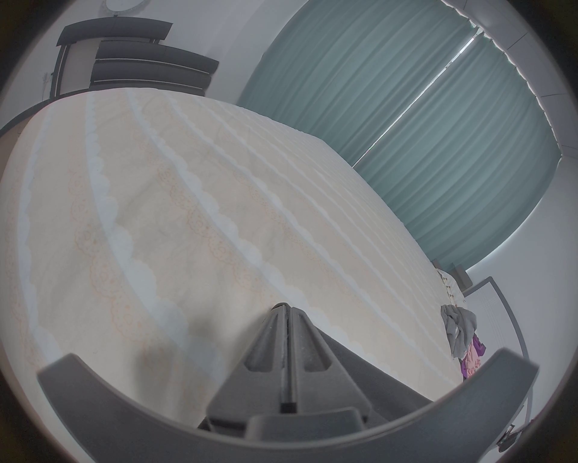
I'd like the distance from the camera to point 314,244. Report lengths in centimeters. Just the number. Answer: 19
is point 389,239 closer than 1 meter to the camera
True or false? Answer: True.
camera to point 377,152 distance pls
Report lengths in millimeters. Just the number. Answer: 1229
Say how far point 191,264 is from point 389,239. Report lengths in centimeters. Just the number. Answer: 52
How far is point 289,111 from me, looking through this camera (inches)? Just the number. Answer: 58
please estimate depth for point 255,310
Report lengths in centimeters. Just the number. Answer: 10
